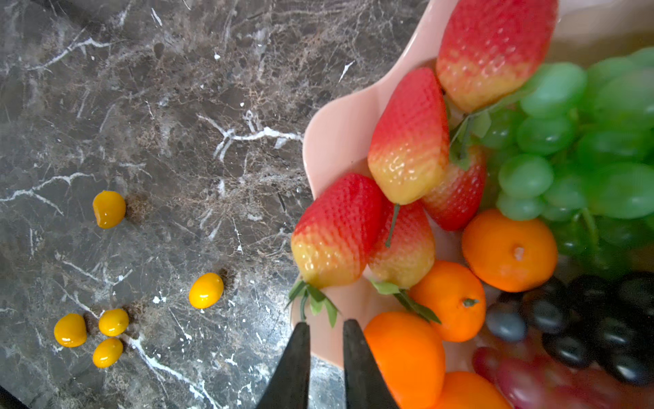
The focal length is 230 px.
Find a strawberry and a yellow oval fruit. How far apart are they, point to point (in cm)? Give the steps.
Strawberry: pixel (498, 33), depth ~ 8.1 cm
Yellow oval fruit: pixel (205, 293), depth ~ 20.7 cm
Offset across the image ~ 21.6 cm
Depth offset = 20.7 - 8.1 = 12.6 cm
Total distance = sqrt(offset across the image**2 + depth offset**2) = sqrt(21.6**2 + 12.6**2) = 25.0 cm
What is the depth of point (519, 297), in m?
0.13
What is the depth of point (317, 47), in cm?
19.3
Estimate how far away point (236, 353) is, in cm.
22.0
